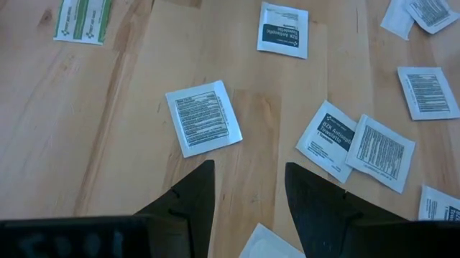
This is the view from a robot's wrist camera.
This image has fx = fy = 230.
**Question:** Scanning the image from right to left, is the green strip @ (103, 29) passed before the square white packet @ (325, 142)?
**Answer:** no

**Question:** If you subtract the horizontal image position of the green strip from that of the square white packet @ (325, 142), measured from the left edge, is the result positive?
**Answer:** yes

